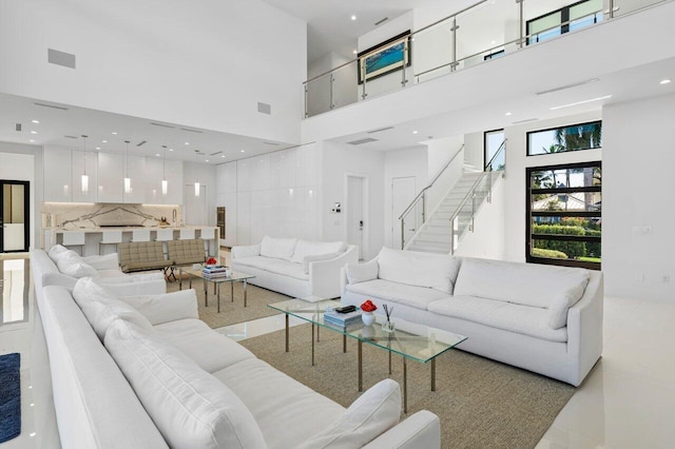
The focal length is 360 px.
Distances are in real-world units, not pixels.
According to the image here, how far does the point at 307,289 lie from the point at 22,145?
30.4 ft

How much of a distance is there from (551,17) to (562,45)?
3.69ft

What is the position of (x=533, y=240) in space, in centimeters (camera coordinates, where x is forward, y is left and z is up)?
(980, -530, -44)

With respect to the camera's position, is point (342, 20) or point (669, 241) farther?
point (342, 20)

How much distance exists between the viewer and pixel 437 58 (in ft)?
21.9

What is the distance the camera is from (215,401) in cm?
104

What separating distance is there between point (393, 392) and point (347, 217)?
26.9 ft

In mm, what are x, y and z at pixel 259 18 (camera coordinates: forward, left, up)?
(8211, 1759, 4680)

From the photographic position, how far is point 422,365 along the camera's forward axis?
3420mm

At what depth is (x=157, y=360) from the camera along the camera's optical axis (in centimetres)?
133

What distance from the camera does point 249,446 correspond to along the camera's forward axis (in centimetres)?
99

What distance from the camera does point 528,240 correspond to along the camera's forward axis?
9789 mm

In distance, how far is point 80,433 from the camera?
1.09m

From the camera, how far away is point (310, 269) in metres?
5.68

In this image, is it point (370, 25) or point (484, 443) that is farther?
point (370, 25)

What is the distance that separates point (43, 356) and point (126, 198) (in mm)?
8039

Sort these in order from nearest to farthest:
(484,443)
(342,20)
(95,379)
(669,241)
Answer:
(95,379)
(484,443)
(669,241)
(342,20)

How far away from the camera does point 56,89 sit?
18.5 feet

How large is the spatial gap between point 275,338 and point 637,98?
657 cm

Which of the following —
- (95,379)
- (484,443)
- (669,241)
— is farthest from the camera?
(669,241)

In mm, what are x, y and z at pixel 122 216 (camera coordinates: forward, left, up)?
(11023, 6540, 241)

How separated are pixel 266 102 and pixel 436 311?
6.41m

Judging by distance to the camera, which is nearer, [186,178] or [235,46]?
[235,46]
